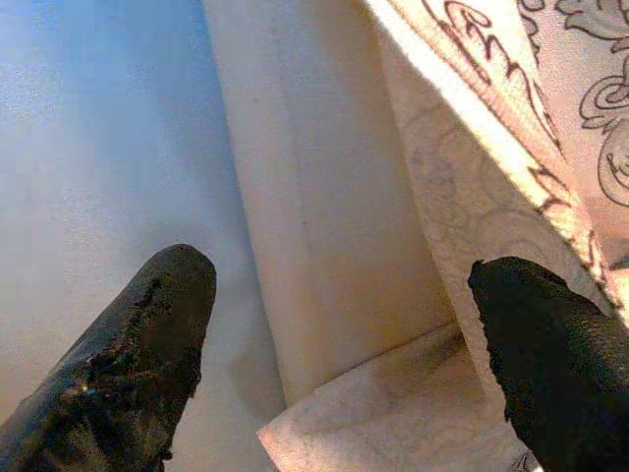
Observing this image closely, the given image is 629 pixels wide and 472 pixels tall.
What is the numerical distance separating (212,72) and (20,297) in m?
0.24

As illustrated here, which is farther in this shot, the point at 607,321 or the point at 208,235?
the point at 208,235

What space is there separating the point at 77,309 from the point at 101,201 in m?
0.11

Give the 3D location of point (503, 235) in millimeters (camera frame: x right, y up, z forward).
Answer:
(51, 0, 110)

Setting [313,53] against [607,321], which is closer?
[607,321]

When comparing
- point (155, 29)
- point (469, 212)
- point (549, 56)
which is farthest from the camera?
point (155, 29)

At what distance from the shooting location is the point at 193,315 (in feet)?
0.27

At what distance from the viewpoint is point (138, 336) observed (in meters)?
0.07

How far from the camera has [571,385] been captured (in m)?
0.07

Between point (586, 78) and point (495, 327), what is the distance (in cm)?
21.0

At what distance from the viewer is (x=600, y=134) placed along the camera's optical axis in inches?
10.15

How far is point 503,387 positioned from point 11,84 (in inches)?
12.24

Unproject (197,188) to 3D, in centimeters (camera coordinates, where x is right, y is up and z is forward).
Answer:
(-10.2, 3.9, 34.1)

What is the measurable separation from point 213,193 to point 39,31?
160 millimetres

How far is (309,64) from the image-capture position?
0.16 meters

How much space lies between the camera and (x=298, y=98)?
0.573 feet

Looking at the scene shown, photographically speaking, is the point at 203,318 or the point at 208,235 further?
the point at 208,235

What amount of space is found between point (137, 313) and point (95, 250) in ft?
1.00

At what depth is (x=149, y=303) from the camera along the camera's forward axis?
0.242ft

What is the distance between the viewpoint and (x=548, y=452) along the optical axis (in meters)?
0.07

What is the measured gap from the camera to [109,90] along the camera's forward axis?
27.4cm

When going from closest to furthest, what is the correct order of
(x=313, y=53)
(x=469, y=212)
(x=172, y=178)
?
(x=469, y=212)
(x=313, y=53)
(x=172, y=178)

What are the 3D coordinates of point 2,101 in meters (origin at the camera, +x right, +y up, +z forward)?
(-0.199, 0.084, 0.252)
